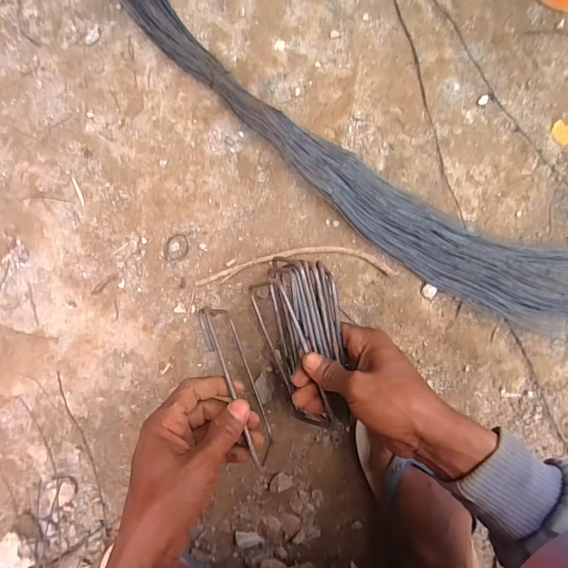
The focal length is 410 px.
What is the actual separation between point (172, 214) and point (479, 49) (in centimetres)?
40.7

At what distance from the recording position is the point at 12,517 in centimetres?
45.6

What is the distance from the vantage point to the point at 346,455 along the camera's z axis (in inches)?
18.39

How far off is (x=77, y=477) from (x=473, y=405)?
456mm

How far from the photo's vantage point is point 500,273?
17.10 inches

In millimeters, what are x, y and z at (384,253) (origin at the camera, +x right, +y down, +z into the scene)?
(112, -35, 455)

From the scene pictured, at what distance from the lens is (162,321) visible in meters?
0.452

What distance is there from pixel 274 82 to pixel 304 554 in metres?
0.535

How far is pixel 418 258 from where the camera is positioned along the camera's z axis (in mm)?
446

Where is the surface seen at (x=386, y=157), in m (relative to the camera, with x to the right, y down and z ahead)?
(0.114, -0.141, 0.454)

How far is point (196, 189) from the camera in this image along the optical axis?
456 mm

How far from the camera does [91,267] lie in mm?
451

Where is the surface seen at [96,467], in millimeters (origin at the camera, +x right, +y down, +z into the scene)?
(-206, 201, 446)

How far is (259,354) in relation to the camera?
0.455 metres

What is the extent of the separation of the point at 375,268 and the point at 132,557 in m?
0.339

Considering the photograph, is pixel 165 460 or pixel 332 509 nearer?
pixel 165 460

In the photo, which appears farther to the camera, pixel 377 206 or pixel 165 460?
pixel 377 206

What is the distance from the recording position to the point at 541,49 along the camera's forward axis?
0.488m

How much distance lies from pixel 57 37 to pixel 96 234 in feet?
0.727

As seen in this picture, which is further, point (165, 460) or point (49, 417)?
point (49, 417)

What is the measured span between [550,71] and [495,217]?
19.1 cm
